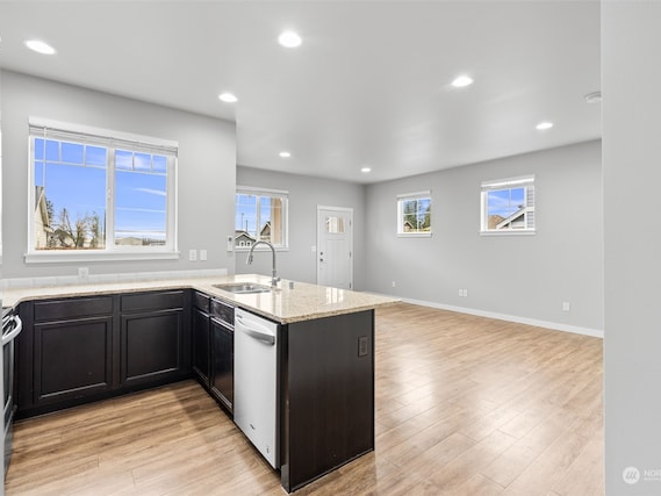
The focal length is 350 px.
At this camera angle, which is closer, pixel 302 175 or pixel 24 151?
pixel 24 151

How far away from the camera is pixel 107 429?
243 cm

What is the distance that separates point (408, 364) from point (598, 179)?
3740 mm

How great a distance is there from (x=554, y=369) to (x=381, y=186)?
17.6 feet

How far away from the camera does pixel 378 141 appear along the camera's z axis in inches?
192

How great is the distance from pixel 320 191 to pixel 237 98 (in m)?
4.19

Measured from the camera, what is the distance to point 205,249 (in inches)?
151

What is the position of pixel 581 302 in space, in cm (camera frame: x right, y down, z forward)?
(360, 78, 488)

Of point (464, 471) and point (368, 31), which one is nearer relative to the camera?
point (464, 471)

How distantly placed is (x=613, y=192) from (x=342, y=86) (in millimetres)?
2892

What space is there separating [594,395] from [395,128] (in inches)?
135

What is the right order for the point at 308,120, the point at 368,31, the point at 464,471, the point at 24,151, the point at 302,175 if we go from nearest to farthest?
1. the point at 464,471
2. the point at 368,31
3. the point at 24,151
4. the point at 308,120
5. the point at 302,175

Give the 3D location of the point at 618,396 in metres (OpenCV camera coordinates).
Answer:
(0.58, 0.30, 0.68)

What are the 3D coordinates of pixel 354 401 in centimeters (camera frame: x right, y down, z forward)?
(15, 92, 208)

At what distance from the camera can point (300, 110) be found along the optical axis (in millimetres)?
3804

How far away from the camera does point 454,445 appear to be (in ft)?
7.22

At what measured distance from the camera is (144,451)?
85.4 inches

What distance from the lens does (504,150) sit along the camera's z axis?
525 cm

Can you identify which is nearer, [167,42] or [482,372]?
[167,42]

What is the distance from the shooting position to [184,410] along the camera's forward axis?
2.70 meters

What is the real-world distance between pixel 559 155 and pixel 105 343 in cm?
608

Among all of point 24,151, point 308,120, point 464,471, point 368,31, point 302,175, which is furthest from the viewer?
point 302,175

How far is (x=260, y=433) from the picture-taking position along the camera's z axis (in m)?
2.02
